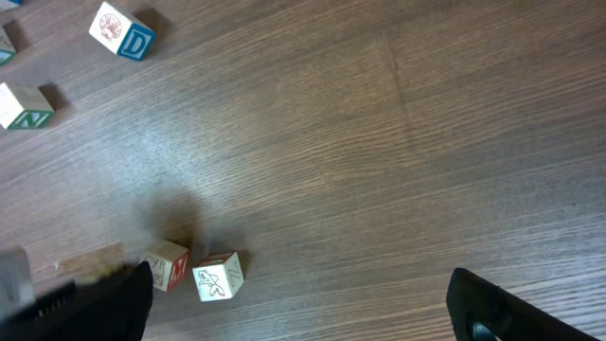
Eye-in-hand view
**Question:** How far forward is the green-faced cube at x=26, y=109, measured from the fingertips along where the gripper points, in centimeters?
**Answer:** About 19.7 cm.

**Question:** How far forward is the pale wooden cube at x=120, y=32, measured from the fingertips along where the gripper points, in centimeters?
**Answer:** About 19.5 cm.

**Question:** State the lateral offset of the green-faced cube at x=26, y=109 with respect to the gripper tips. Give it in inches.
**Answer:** Estimate: 9.7 in left.

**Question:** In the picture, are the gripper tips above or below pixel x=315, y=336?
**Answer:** In the picture, the gripper tips are above pixel x=315, y=336.

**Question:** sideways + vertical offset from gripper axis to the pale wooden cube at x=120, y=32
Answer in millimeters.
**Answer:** Go 145 mm left and 70 mm up.

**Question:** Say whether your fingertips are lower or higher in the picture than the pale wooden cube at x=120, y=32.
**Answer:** In the picture, the fingertips appear lower than the pale wooden cube at x=120, y=32.

